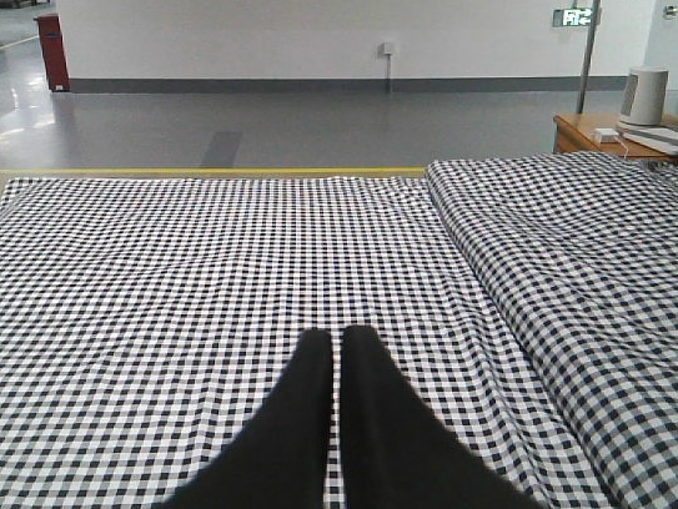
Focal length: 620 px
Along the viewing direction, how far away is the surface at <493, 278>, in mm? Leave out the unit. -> 1021
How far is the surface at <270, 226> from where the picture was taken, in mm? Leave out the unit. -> 1299
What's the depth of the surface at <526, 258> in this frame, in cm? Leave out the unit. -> 100.9
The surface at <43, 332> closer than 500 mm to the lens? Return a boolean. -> false
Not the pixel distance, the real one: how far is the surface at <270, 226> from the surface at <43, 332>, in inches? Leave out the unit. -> 19.4
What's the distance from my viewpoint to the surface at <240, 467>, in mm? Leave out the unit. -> 75
